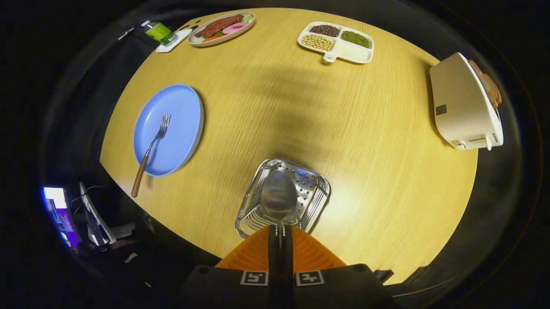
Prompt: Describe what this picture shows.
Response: A wide-angle view from a gripper shows a table with a blue plate and fork, a metal rack, a divided tray of beans, a plate of food and a white toaster.

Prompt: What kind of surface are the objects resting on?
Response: They are resting on a light wood-grain tabletop.

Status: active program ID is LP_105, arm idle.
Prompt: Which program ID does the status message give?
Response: The status message gives program ID LP_105.

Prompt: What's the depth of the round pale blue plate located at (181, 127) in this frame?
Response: approximately 29.0 centimeters

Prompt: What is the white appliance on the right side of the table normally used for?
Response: Toasting bread

